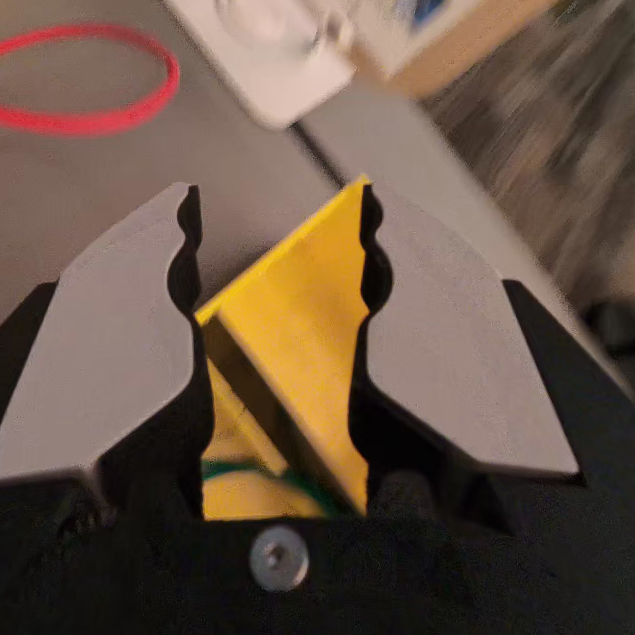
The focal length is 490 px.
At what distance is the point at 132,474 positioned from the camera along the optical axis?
7.0 centimetres

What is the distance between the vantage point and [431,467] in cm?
7.2

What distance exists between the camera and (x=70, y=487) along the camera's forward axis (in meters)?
0.065

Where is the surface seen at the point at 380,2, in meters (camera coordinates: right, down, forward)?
(0.044, -0.219, 0.305)

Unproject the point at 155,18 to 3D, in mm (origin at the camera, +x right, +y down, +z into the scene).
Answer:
(-149, -274, 393)

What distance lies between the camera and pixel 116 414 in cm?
7.2

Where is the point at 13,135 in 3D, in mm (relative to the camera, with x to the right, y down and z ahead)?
(-221, -133, 323)

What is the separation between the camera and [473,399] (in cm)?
7.7

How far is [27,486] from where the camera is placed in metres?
0.064

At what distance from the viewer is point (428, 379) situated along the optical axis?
7.9 centimetres

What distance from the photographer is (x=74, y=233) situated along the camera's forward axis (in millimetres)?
340

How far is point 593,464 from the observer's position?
0.231 ft
